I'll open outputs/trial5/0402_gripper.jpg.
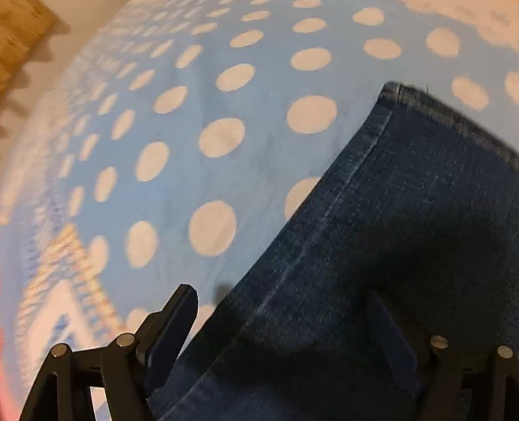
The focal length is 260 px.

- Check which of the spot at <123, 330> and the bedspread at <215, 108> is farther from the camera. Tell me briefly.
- The bedspread at <215, 108>, I'd say.
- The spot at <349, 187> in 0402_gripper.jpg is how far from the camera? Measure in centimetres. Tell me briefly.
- It's roughly 12.7 centimeters from the lens.
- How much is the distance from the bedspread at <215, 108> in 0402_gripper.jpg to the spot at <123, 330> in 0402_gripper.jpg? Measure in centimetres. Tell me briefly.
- Roughly 17.8 centimeters in a straight line.
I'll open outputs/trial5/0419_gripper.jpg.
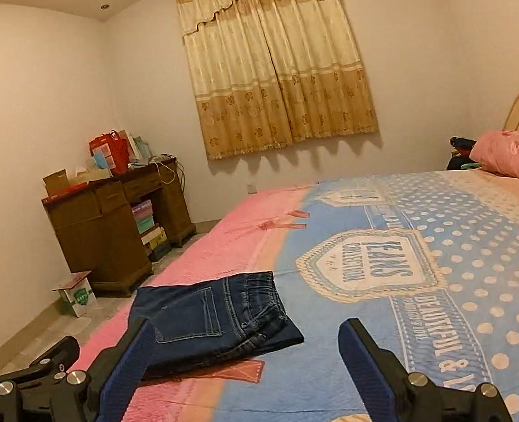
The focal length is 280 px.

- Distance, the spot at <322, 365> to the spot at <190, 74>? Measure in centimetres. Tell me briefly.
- Somewhere around 259.5 centimeters.
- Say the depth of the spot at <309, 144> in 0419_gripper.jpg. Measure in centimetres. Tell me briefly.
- I'd say 230.9 centimeters.
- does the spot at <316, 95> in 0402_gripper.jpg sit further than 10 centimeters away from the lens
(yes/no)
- yes
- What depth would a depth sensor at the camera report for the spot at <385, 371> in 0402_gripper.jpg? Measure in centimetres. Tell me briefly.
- Approximately 9.1 centimeters.
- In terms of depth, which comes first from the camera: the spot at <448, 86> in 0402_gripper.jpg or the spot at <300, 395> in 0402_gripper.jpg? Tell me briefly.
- the spot at <300, 395> in 0402_gripper.jpg
